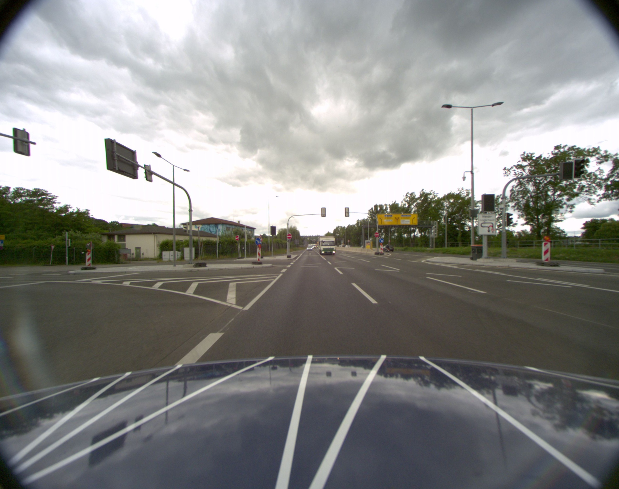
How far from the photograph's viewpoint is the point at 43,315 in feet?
19.2

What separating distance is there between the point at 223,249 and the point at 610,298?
34778 millimetres

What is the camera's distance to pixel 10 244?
27.9 m

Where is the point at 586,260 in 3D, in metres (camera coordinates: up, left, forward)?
(-1.24, -25.12, 19.82)

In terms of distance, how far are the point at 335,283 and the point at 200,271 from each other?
35.3ft

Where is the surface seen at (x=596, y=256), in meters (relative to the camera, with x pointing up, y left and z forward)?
(-0.88, -26.05, 19.81)

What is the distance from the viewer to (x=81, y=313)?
5.96m

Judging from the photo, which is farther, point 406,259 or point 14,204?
point 14,204

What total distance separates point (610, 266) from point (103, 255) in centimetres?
5318

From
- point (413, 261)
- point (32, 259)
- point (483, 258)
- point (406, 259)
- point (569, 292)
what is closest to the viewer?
point (569, 292)

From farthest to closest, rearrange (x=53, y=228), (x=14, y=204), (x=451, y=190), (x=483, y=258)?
(x=451, y=190) → (x=53, y=228) → (x=14, y=204) → (x=483, y=258)

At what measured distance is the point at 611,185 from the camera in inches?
864

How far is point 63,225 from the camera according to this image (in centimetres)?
3915

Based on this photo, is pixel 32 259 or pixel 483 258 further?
pixel 32 259

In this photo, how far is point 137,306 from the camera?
6538 mm

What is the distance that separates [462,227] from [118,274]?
2300 inches

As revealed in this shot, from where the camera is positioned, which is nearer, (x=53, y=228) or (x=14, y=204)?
(x=14, y=204)

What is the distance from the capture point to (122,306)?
6.57 meters

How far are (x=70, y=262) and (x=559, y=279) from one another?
45.9m

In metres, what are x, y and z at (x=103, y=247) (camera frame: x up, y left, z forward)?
(-0.02, 30.23, 31.71)

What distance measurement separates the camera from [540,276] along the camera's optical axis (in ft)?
31.0

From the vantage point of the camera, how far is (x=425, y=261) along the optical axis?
17606mm

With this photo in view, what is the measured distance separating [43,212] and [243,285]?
54617 millimetres
